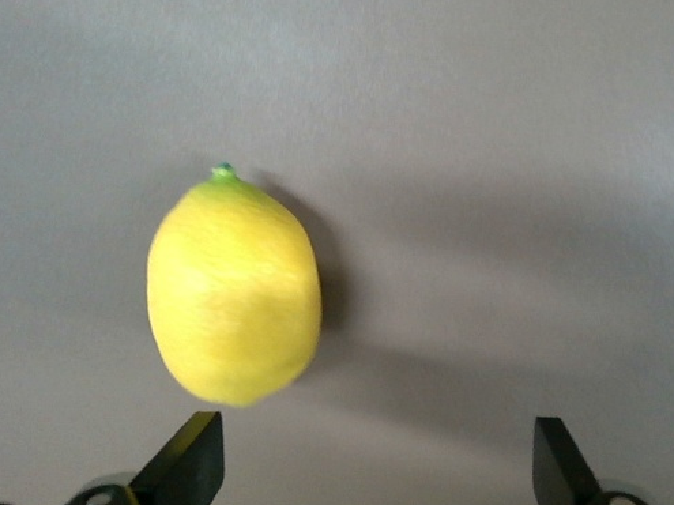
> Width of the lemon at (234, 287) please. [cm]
7.7 centimetres.
